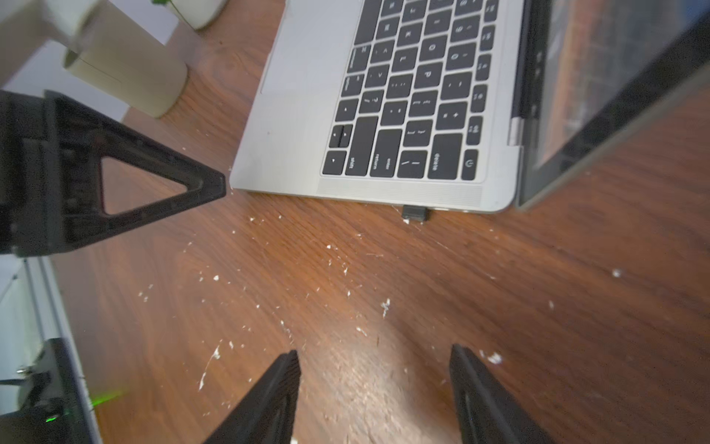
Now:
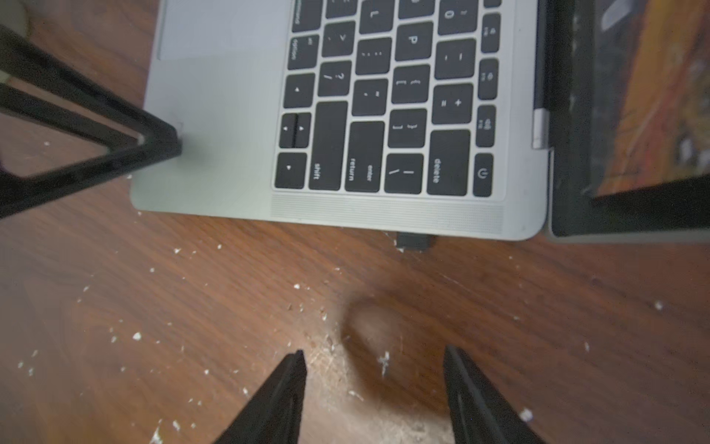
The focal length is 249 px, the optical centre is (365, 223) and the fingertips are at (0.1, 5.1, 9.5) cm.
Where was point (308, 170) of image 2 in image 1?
[346, 162]
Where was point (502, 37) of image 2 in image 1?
[491, 70]
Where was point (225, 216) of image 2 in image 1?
[285, 193]
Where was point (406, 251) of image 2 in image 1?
[410, 222]
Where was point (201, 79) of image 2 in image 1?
[285, 105]
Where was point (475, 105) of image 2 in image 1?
[468, 116]
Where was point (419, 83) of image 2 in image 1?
[429, 102]
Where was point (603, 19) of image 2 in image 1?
[548, 53]
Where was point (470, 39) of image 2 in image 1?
[468, 72]
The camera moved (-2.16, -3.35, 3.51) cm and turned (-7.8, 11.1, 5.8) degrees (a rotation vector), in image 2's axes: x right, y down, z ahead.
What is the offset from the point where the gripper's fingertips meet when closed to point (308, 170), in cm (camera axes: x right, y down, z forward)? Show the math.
Same point in image 1: (346, 162)
Lens distortion: small
Without the rotation = (346, 162) rotated by (7.8, -11.1, -5.8) degrees = (286, 126)
Shift in y = 126 - 170 = -44 px
Pixels from centre = 126 - 223 = -97 px
Depth = (focal length · move down - pixels from centre · move ahead) / shift = (249 · (-3.35) - (-97) · 3.51) / (-44) = (-834.15 - (-340.47)) / (-44) = -493.68 / (-44) = 11.2 cm
Right of the camera = (x - centre x) · depth / focal length = (308 - 365) · 11.2 / 249 = -2.6 cm
Down from the camera = (y - centre y) · depth / focal length = (170 - 223) · 11.2 / 249 = -2.4 cm
Offset = (right, down, depth) - fingertips = (-2.6, -2.4, 11.2) - (0.1, 5.1, 9.5) = (-2.7, -7.5, 1.7) cm
Between the fingers? no
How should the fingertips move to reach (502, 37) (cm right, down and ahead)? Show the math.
Same point in image 1: (491, 70)
Lens distortion: small
Without the rotation = (491, 70) rotated by (7.8, -11.1, -5.8) degrees = (427, 22)
Shift in x = 427 - 502 = -75 px
Pixels from centre = 427 - 365 = 62 px
Depth = (focal length · move right - pixels from centre · move ahead) / shift = (249 · (-2.16) - 62 · 3.51) / (-75) = (-537.84 - 217.62) / (-75) = -755.46 / (-75) = 10.1 cm
Right of the camera ≈ 5.5 cm
Down from the camera ≈ -7.1 cm
Offset = (right, down, depth) - fingertips = (5.5, -7.1, 10.1) - (0.1, 5.1, 9.5) = (5.4, -12.2, 0.6) cm
Between the fingers? no
